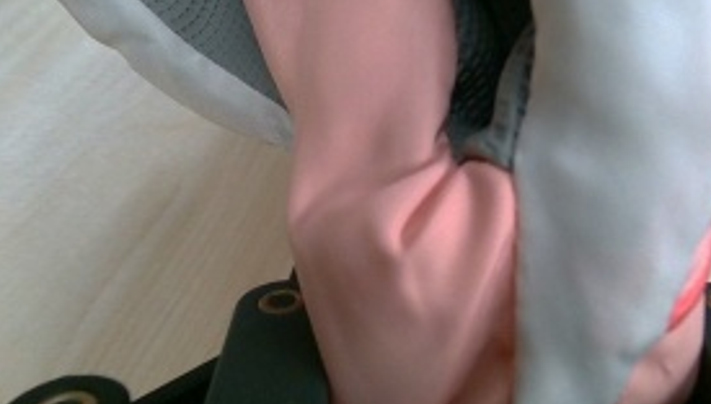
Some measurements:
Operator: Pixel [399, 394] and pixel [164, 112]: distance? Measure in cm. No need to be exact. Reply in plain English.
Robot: The segment joining pixel [399, 394] and pixel [164, 112] has a length of 16cm.
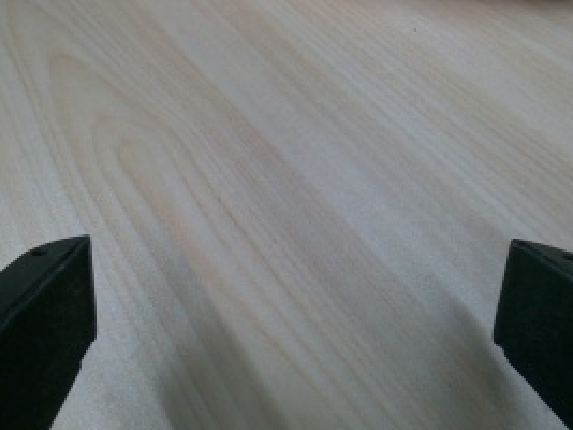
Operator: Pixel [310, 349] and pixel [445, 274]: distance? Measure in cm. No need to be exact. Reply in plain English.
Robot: The segment joining pixel [310, 349] and pixel [445, 274] has a length of 4cm.
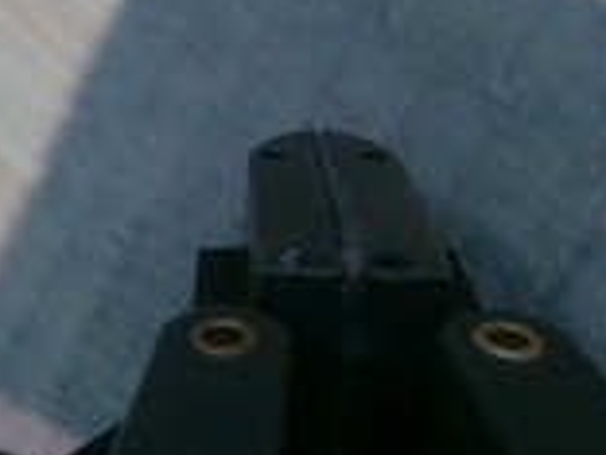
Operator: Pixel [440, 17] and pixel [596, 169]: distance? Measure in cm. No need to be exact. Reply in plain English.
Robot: The segment joining pixel [440, 17] and pixel [596, 169] has a length of 3cm.
